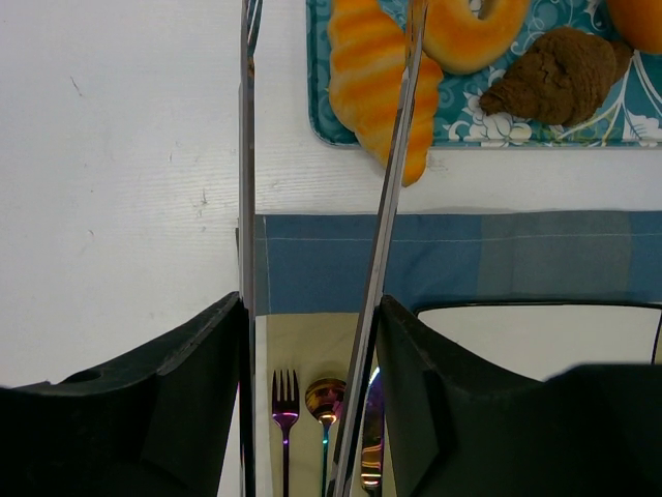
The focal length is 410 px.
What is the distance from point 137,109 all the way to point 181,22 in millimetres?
76

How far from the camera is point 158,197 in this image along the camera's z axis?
0.327m

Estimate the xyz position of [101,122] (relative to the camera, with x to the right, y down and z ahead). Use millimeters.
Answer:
(-179, -105, 319)

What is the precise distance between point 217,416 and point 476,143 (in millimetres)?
295

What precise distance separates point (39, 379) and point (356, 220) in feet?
0.978

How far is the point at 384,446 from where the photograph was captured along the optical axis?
0.352 meters

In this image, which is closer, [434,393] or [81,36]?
[434,393]

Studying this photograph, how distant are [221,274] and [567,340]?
0.298 m

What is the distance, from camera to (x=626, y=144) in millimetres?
334

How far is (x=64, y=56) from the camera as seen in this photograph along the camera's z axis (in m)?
0.313

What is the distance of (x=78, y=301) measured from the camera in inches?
13.08

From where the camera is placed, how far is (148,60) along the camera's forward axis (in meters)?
0.316

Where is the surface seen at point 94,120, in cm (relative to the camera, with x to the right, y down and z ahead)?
(-18.5, -10.7, 31.9)

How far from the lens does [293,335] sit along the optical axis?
339 millimetres

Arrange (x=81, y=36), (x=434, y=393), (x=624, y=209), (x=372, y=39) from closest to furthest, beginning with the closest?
(x=434, y=393), (x=372, y=39), (x=81, y=36), (x=624, y=209)

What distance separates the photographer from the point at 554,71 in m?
0.293

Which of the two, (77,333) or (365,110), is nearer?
(365,110)

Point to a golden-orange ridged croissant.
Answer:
[372,72]
